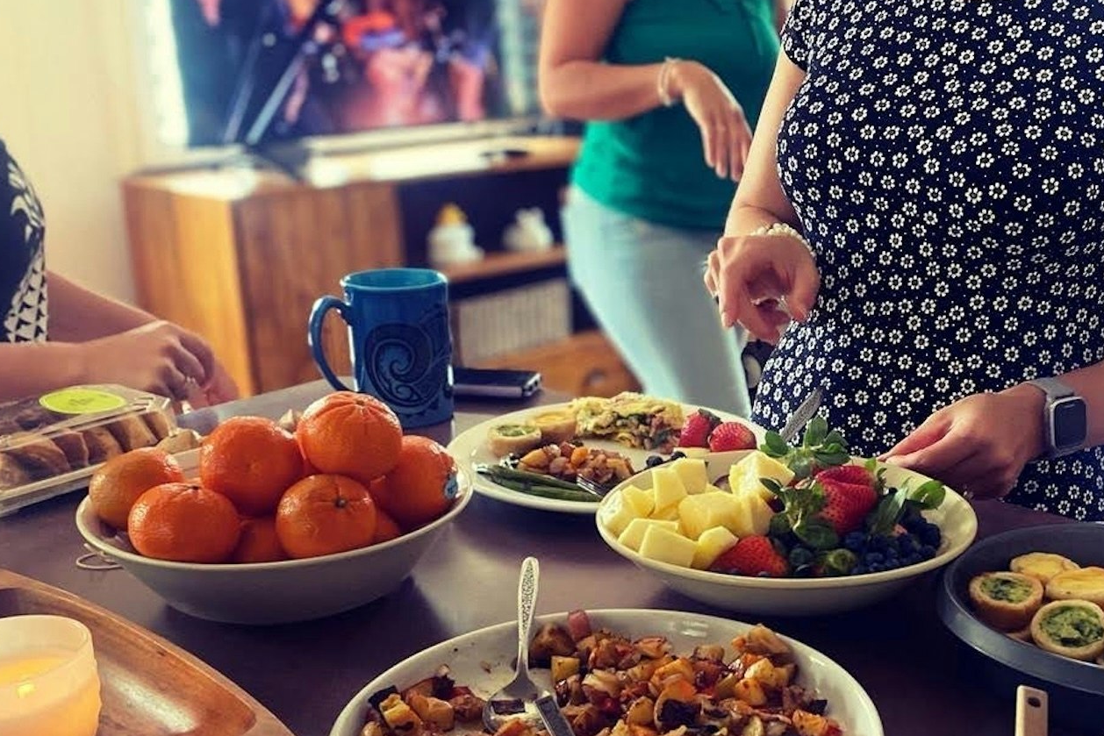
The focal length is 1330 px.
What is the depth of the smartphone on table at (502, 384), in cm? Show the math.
Edge pixels: (451, 383), (541, 387)
Actual span ≈ 12.0 cm
Span in pixels = √((541 − 451)² + (387 − 383)²) = 90 px
Depth = focal length × actual span / span in pixels = 1330 × 12.0 / 90 = 177.3 cm
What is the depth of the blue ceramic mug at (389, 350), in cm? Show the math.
Edge pixels: (406, 268), (406, 430)
Actual span ≈ 18.9 cm
Span in pixels = 430 − 268 = 162 px
Depth = focal length × actual span / span in pixels = 1330 × 18.9 / 162 = 155.2 cm
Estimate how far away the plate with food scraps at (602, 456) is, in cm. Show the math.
Edge pixels: (472, 479), (759, 427)
Actual span ≈ 32.2 cm
Span in pixels = √((759 − 472)² + (479 − 427)²) = 292 px
Depth = focal length × actual span / span in pixels = 1330 × 32.2 / 292 = 146.7 cm
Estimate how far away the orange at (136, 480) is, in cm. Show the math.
Edge pixels: (97, 519), (171, 455)
Actual span ≈ 8.2 cm
Span in pixels = √((171 − 97)² + (519 − 455)²) = 98 px
Depth = focal length × actual span / span in pixels = 1330 × 8.2 / 98 = 111.3 cm
